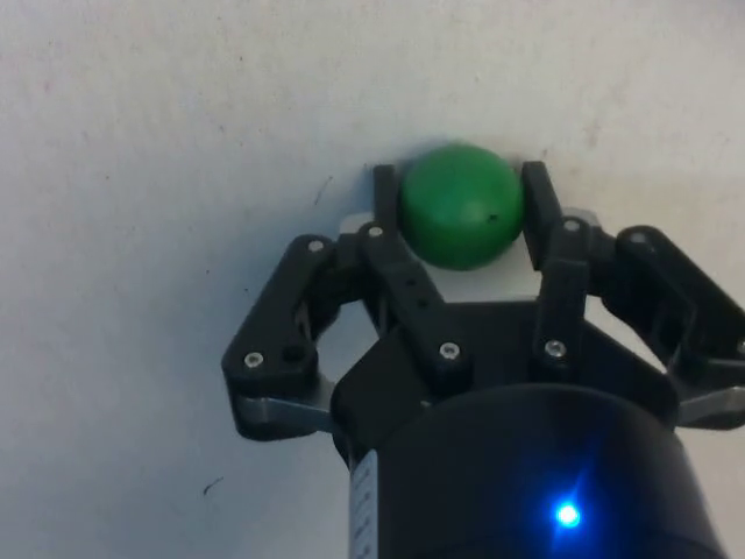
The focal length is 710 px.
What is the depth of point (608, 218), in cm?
27.2
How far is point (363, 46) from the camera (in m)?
0.227
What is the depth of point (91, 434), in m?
0.325
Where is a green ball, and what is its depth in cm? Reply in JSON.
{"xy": [458, 206], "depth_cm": 22.3}
